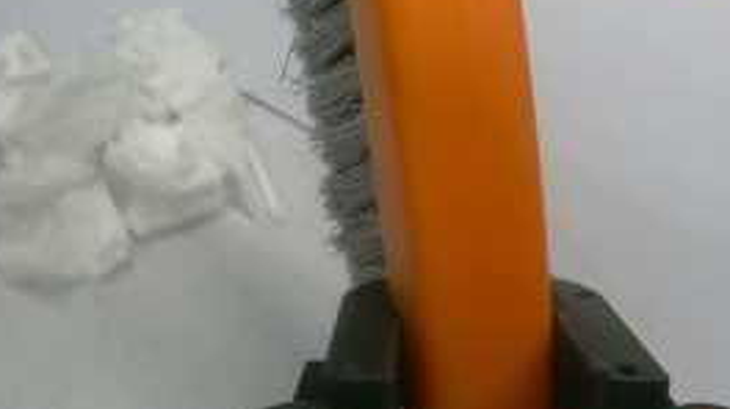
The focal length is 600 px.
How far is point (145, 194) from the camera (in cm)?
24.2
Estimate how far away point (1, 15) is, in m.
0.312
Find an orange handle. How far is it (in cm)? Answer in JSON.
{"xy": [438, 12], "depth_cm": 7.7}
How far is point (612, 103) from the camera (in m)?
0.280
